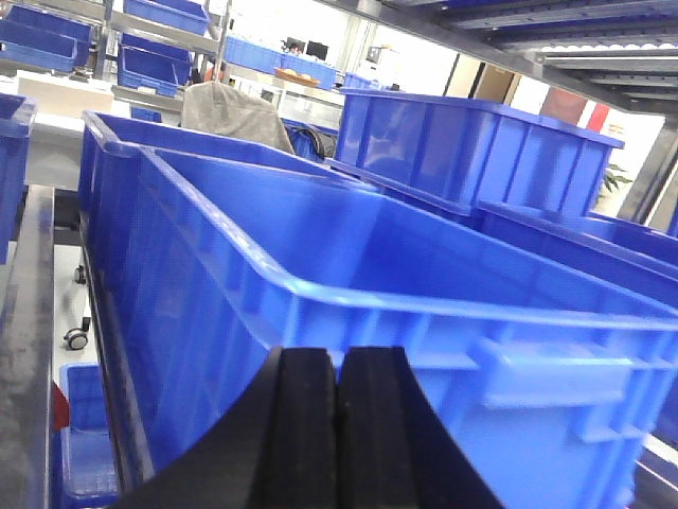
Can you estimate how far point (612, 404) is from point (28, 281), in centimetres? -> 50.6 cm.
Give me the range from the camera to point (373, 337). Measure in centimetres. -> 22.7 cm.
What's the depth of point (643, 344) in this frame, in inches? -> 12.4 in.
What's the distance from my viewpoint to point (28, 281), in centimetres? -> 51.4 cm.
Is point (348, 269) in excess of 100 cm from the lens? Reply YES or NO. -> NO.
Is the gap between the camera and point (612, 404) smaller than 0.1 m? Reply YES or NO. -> NO.
